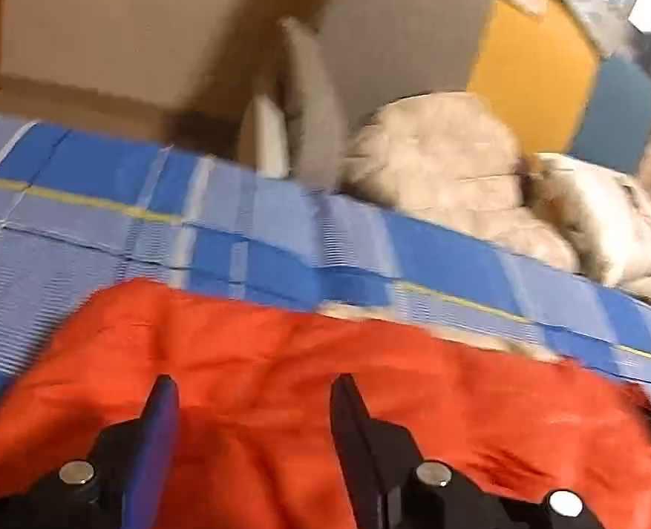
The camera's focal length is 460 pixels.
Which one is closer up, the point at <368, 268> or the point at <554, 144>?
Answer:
The point at <368, 268>.
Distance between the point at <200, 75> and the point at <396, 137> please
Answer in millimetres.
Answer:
About 788 millimeters.
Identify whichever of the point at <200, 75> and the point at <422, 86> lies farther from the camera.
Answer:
The point at <200, 75>.
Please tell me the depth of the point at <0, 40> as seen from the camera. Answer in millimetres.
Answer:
About 1074 millimeters.
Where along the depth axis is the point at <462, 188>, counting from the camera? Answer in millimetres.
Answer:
About 866 millimeters.
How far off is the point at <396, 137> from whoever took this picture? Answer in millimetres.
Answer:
About 785 millimeters.
